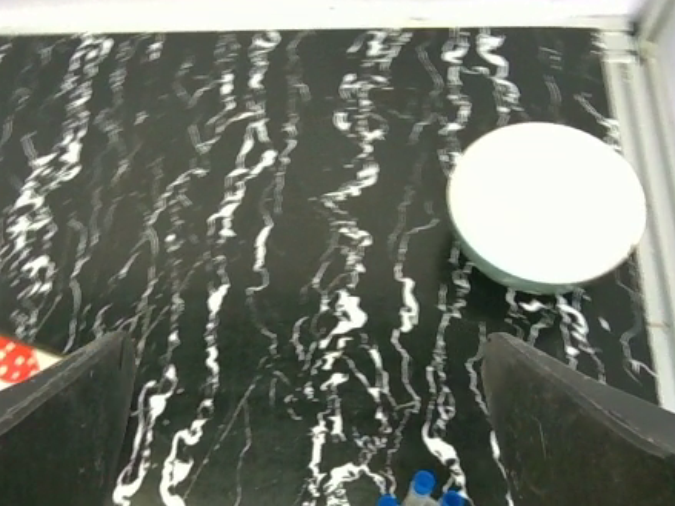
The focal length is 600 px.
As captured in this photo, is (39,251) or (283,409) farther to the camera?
(39,251)

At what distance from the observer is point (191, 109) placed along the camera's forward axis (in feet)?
2.19

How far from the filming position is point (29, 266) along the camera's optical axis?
0.59 meters

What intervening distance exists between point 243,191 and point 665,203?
0.41 metres

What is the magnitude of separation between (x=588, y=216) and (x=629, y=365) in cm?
13.0

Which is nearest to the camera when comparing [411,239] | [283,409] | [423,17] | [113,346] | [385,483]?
[113,346]

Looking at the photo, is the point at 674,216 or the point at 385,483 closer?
the point at 385,483

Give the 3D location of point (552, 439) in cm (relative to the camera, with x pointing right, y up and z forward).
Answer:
(3.8, -3.3, 10.6)

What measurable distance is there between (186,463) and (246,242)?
21.2 cm

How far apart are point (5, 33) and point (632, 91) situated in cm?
74.3

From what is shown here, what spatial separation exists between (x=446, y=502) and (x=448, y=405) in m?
0.11

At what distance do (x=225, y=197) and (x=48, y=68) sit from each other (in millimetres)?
301

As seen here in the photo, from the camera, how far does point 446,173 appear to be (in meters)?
0.61

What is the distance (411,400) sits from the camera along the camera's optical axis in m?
0.51

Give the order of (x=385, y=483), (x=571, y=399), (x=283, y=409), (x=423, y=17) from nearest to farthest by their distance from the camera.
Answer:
(x=571, y=399)
(x=385, y=483)
(x=283, y=409)
(x=423, y=17)

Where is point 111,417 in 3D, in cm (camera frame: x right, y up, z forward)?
(-4.9, -3.6, 12.8)

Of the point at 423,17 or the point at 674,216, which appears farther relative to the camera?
the point at 423,17

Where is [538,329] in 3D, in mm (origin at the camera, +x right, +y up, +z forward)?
(175, -67, 529)

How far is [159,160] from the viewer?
638 millimetres

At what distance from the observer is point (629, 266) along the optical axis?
55.1 centimetres

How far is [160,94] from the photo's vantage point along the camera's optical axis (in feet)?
2.23

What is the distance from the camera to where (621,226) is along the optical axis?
489 mm

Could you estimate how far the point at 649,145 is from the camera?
0.61m
